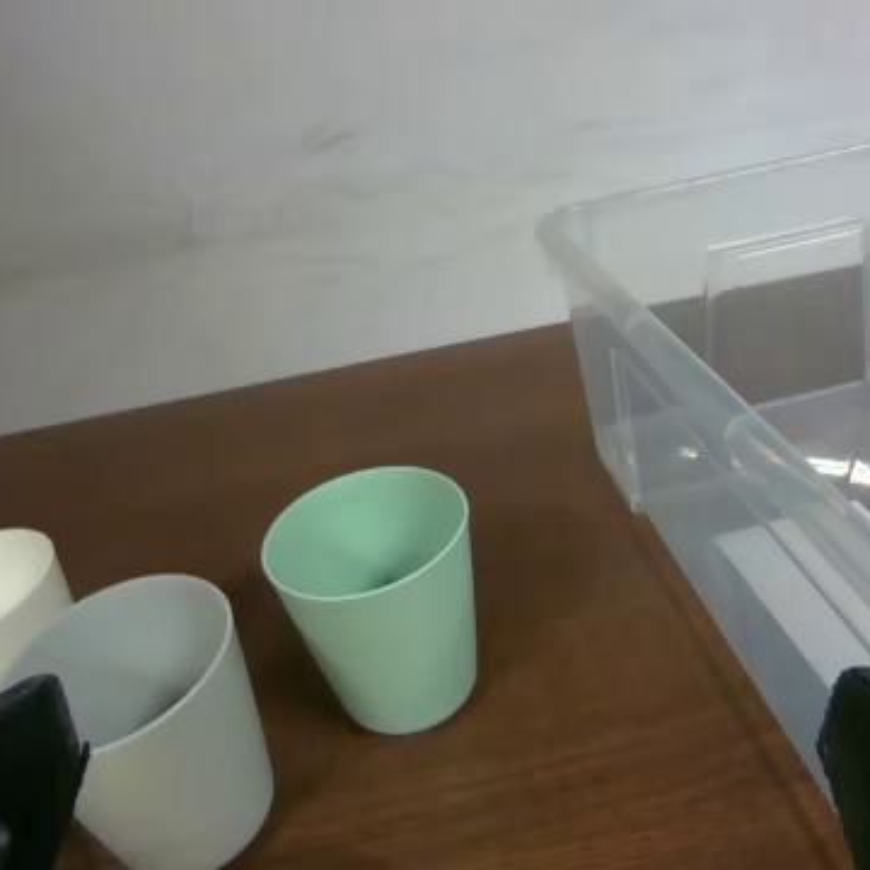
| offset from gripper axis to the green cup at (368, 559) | Left: 3.9 cm, then down: 12.4 cm |
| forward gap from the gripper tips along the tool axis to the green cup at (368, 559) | 21.0 cm |
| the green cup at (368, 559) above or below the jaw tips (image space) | Above |
